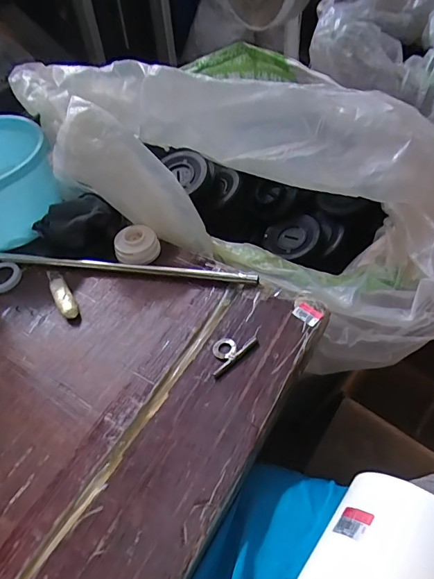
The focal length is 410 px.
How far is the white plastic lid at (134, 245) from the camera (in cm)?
62.8
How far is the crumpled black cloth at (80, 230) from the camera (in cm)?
64.9
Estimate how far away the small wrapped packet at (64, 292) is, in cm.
59.9
